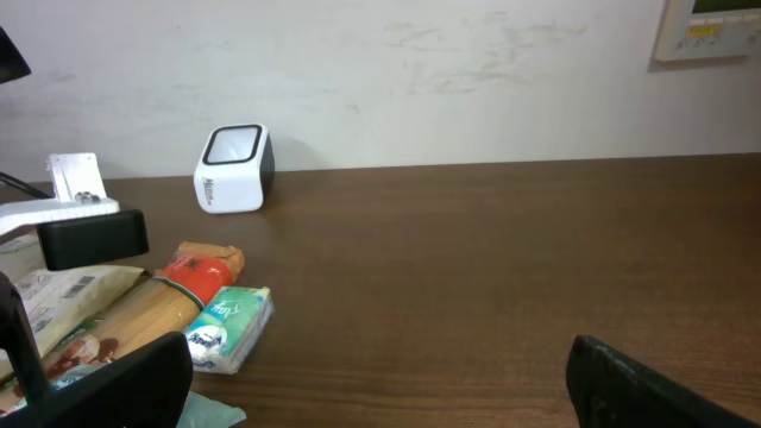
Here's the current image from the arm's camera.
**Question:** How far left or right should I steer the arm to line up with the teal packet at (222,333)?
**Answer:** left: 12.1 centimeters

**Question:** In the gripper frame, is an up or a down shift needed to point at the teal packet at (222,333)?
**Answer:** down

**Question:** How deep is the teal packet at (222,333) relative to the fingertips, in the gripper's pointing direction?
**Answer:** 16.1 centimeters

